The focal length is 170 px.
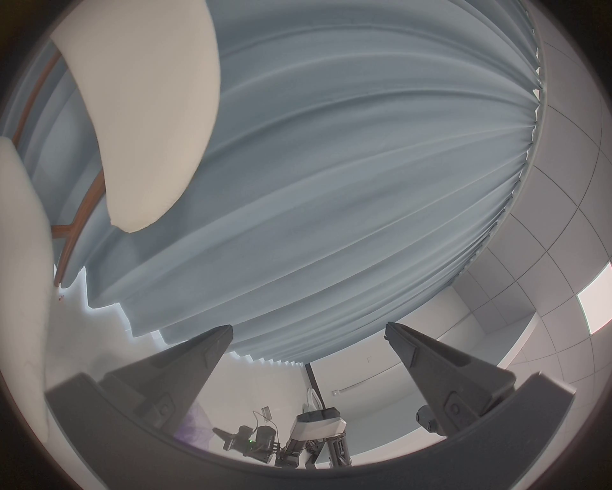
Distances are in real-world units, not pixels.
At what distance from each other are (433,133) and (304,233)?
39.4cm

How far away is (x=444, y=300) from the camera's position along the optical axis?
7.007 ft

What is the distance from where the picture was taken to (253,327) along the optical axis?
0.689 m

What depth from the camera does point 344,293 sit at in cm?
70.0

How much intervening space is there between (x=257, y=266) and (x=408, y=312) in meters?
2.471

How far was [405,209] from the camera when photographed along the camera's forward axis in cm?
40.9

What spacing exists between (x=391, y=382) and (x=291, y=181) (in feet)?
9.228

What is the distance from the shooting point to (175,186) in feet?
0.370

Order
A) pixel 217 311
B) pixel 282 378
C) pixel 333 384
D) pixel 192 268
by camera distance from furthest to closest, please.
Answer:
1. pixel 333 384
2. pixel 282 378
3. pixel 217 311
4. pixel 192 268

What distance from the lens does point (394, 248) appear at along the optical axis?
0.543 metres

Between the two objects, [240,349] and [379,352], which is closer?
[240,349]

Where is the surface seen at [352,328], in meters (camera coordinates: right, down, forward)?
(0.410, 0.724, 1.323)

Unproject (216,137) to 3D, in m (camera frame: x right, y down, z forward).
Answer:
(-0.171, -0.207, 0.262)

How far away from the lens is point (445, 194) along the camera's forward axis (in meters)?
0.411

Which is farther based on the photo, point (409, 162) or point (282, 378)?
point (282, 378)

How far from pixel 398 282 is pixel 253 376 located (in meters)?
1.276

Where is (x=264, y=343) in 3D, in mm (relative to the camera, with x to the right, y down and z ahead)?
(-246, 595, 897)

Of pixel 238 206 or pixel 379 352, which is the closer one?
pixel 238 206

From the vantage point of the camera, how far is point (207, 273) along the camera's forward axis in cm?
40.3

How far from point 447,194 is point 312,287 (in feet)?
1.768

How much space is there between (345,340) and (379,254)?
1.560m

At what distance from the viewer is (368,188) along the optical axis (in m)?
0.409

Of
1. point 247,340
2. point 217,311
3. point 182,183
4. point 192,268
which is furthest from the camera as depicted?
point 247,340
